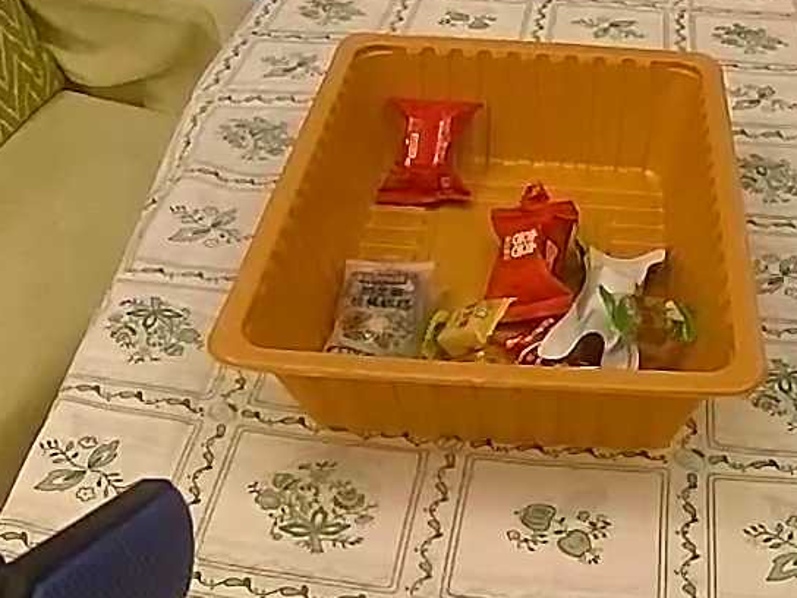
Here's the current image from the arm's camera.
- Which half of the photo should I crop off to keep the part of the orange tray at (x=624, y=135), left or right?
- Left
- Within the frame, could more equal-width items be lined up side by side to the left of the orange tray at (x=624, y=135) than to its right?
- Yes
